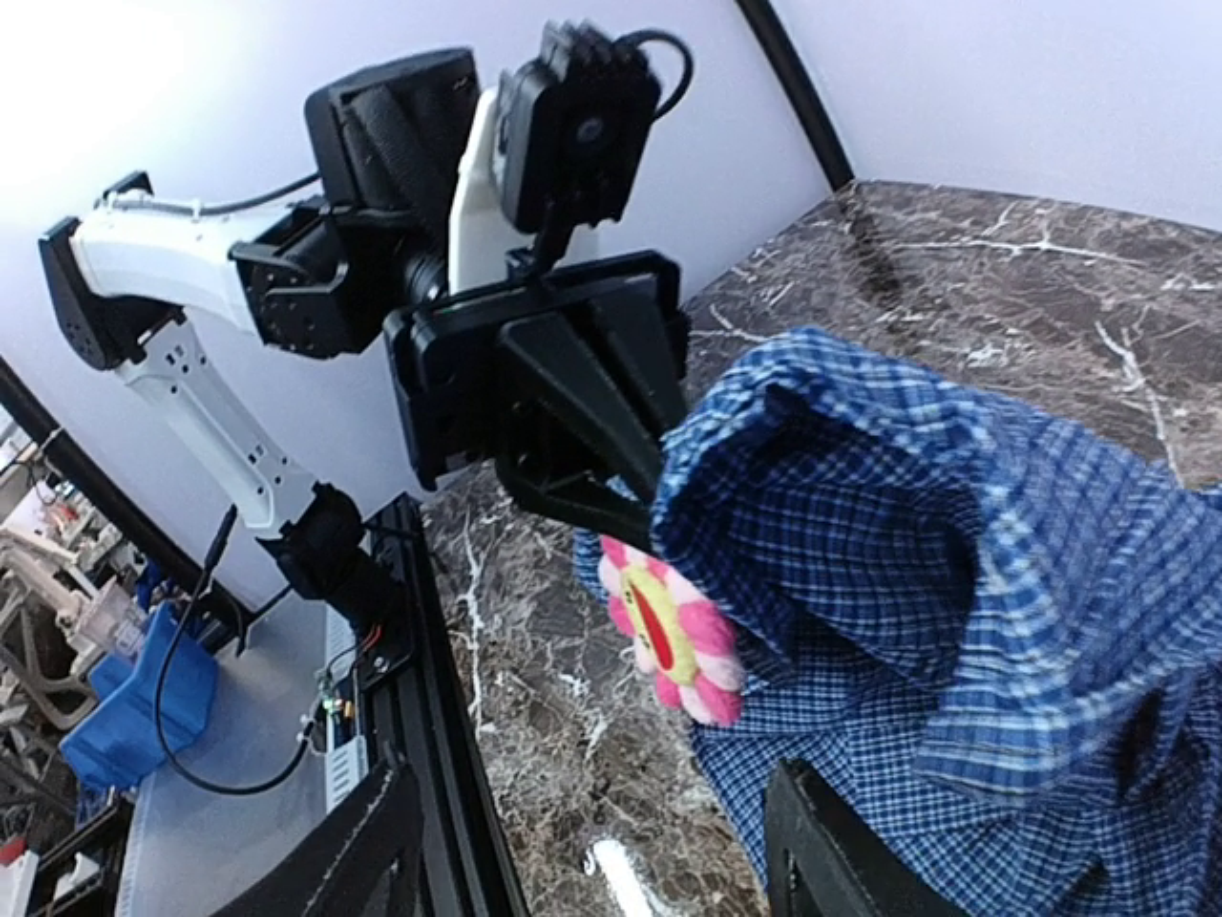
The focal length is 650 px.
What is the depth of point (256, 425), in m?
0.479
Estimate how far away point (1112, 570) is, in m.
0.099
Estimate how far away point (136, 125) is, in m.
0.510
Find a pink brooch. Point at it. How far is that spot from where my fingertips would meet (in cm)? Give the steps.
Where the fingertips would meet: at (596, 792), depth: about 9.4 cm
Pink brooch: at (680, 635), depth: about 17.7 cm
Forward = object depth - fingertip depth = 17.7 - 9.4 = 8.3 cm
Right of the fingertips: about 2.4 cm
Down from the fingertips: about -0.3 cm
Total distance = sqrt(forward^2 + right^2 + down^2) = sqrt(8.3^2 + 2.4^2 + (-0.3)^2) = 8.6 cm
